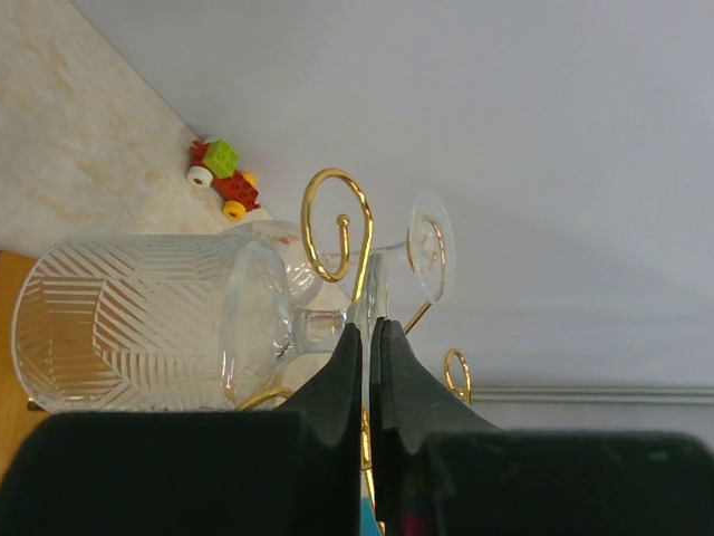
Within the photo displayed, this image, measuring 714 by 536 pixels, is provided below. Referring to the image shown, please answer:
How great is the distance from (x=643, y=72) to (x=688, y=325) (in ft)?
1.715

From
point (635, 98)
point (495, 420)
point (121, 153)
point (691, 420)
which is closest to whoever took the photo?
point (635, 98)

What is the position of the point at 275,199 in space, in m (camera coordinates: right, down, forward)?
(-0.115, -0.097, 0.686)

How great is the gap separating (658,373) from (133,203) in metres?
0.977

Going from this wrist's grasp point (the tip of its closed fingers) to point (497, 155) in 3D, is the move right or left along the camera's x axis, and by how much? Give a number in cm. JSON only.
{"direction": "right", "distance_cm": 15.4}

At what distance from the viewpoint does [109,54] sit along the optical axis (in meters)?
0.504

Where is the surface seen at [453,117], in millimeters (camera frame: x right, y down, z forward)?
(103, -160, 510)

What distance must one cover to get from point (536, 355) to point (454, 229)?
17.33 inches

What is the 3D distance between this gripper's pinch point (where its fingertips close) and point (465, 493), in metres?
0.119

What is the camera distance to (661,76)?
0.423 m

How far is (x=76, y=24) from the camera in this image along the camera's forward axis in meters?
0.476

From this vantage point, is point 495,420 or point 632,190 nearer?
point 632,190

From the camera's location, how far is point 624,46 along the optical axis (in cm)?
40.7

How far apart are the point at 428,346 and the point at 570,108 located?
0.645 meters

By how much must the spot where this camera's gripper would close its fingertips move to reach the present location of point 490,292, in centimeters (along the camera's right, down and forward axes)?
(21.6, 2.0, 64.4)

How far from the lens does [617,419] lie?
1.002 meters

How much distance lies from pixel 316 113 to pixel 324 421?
505 mm

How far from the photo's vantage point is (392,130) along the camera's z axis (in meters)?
0.540

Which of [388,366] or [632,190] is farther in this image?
[632,190]

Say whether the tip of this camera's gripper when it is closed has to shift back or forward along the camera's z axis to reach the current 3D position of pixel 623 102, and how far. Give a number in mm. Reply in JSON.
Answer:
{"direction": "forward", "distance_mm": 304}

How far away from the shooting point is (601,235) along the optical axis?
0.621 m

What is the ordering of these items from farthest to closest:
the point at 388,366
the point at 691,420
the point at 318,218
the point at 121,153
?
1. the point at 691,420
2. the point at 318,218
3. the point at 121,153
4. the point at 388,366

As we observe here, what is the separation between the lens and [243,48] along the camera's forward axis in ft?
1.589

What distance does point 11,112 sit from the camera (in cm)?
41.7

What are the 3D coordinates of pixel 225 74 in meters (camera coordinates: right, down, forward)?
(-0.139, -0.205, 0.515)

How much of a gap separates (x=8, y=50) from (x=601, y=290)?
30.66 inches

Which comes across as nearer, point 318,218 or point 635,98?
point 635,98
